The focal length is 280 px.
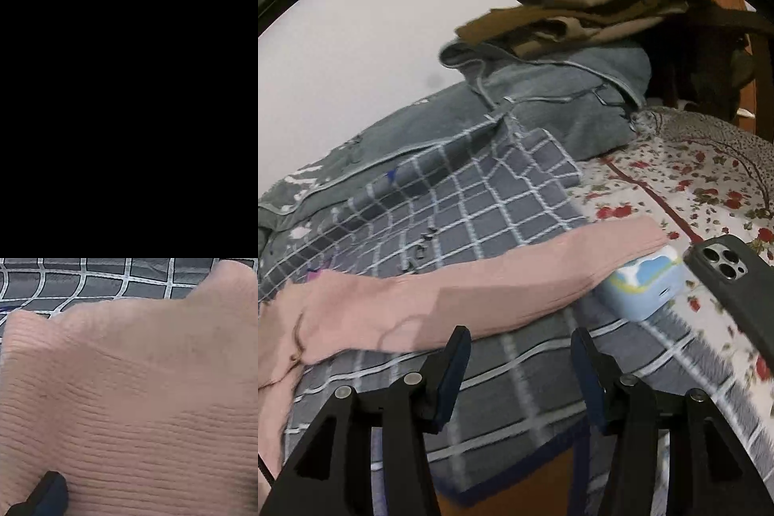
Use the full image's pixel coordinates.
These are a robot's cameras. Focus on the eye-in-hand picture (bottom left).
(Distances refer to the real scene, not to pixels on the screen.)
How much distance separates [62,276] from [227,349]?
0.18 meters

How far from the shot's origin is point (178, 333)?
17.2 centimetres

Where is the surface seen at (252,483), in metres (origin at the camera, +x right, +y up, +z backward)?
(0.048, -0.038, -0.099)

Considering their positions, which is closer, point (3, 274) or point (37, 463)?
point (37, 463)

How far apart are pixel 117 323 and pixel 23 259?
14.6 centimetres

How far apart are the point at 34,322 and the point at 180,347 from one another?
85 mm

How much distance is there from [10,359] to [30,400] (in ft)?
0.10

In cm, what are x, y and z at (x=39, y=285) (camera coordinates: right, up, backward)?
(-9.3, 10.1, -26.3)

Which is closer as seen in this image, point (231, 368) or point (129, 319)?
point (231, 368)

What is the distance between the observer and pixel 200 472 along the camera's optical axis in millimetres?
104

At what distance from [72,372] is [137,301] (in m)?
0.09

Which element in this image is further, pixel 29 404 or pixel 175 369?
pixel 175 369

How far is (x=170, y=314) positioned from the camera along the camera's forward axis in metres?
0.19

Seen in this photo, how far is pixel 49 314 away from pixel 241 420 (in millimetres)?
164

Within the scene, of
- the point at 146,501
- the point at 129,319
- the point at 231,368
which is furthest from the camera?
the point at 129,319

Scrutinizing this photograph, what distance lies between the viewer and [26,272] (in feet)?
0.84

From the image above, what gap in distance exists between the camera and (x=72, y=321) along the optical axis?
0.18 m

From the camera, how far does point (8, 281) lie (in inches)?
10.38

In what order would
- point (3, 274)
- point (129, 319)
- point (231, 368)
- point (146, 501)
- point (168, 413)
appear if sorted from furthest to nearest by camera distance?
point (3, 274) > point (129, 319) > point (231, 368) > point (168, 413) > point (146, 501)

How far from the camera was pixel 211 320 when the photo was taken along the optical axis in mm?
180

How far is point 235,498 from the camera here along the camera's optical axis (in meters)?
0.10

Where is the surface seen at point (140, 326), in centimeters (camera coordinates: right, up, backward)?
(0.7, 3.9, -17.8)

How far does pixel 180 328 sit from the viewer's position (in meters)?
0.17
